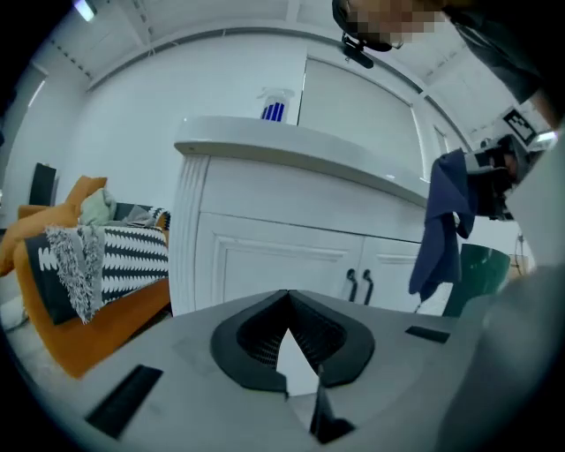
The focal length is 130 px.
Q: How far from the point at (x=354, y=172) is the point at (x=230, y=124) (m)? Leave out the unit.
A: 0.213
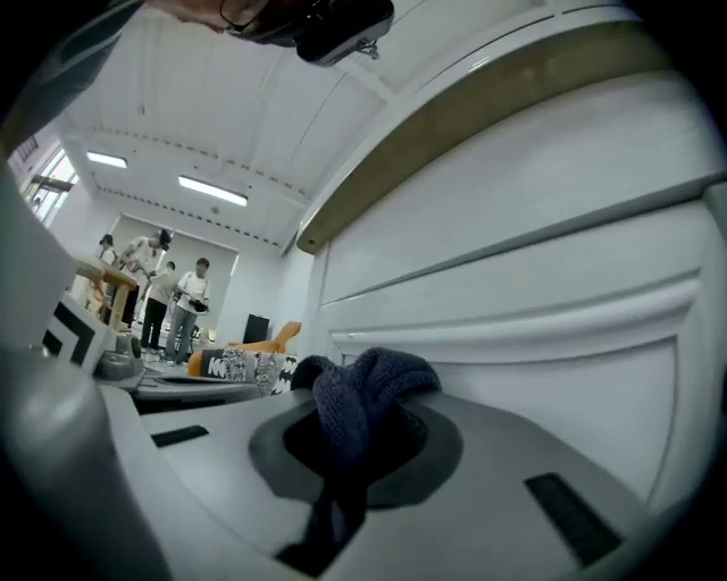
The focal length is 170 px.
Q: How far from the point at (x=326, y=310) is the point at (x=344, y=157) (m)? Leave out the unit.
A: 2.284
